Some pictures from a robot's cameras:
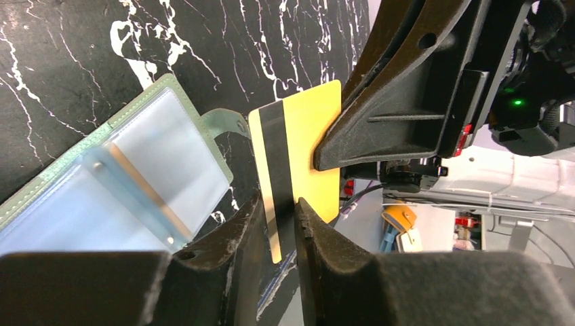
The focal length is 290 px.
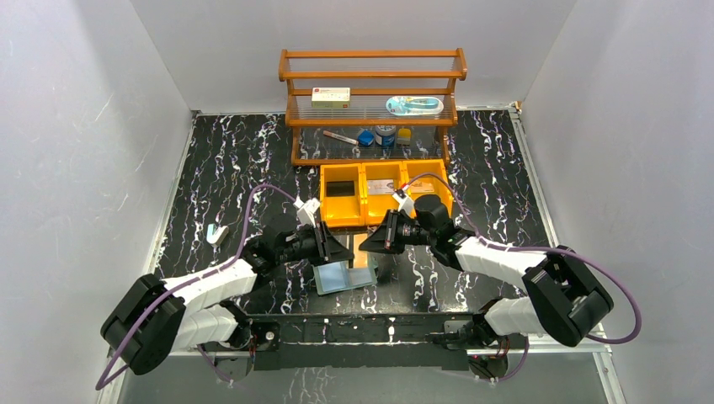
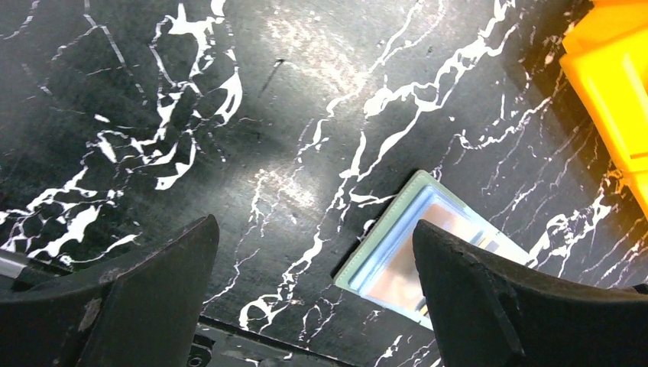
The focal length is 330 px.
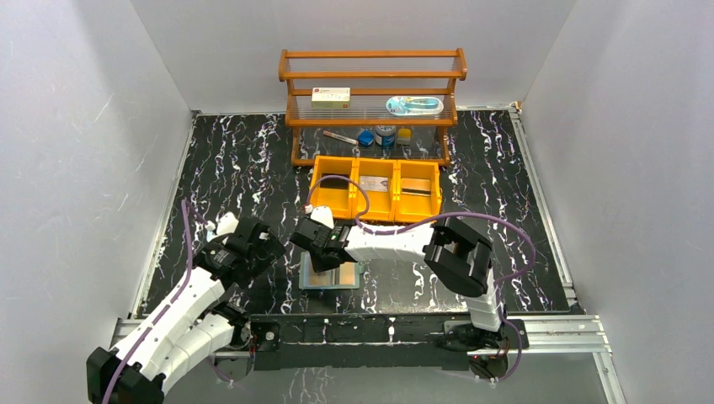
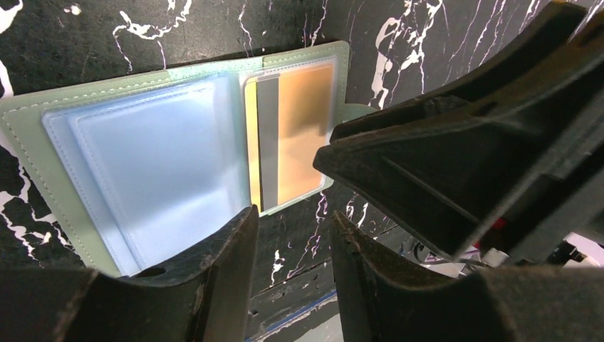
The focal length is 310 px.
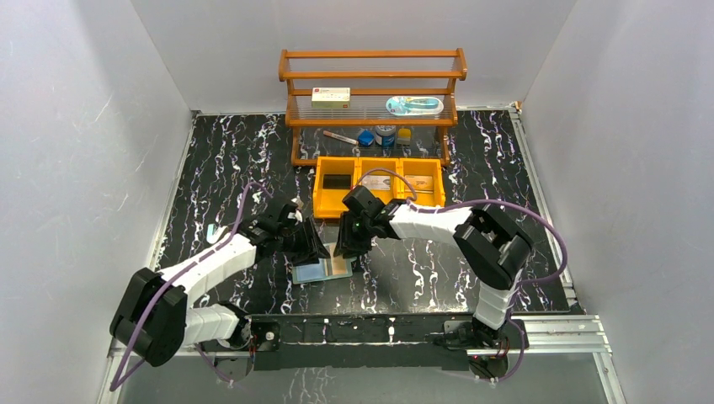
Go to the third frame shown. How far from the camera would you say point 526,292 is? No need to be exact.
about 7 cm

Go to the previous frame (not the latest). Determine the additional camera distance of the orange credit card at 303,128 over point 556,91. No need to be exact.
about 8 cm

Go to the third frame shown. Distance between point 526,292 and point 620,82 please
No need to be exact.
about 21 cm

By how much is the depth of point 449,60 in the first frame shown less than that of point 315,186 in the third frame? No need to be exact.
6 cm

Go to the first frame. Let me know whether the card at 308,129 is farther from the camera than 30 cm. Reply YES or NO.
NO

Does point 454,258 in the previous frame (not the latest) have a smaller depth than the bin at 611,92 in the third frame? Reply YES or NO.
YES

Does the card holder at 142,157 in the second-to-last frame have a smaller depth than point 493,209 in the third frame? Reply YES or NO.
YES

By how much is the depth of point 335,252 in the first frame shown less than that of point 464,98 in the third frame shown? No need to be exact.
14 cm

